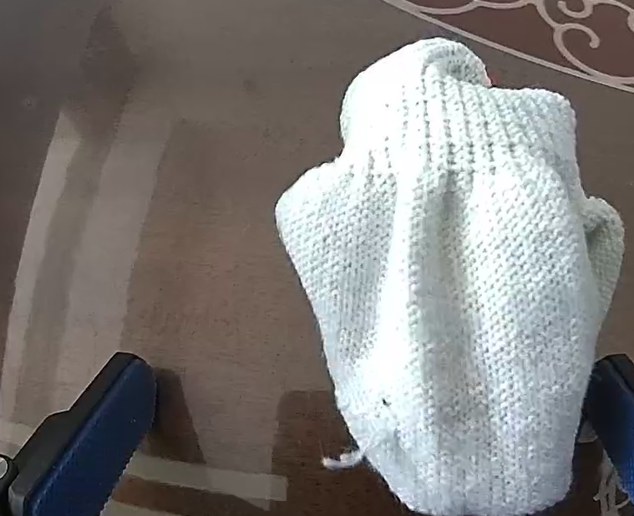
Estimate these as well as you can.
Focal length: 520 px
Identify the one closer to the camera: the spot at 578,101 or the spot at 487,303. The spot at 487,303.
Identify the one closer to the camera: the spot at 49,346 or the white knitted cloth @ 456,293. The white knitted cloth @ 456,293.
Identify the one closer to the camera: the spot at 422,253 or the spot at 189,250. The spot at 422,253.
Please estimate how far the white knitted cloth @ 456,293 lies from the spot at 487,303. 0.5 cm.
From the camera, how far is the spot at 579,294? 7.6 cm.
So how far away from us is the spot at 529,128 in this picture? 8.5 cm.
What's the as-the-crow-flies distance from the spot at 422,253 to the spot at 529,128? 3.1 cm.
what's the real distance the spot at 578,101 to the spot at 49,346 16.9 cm.
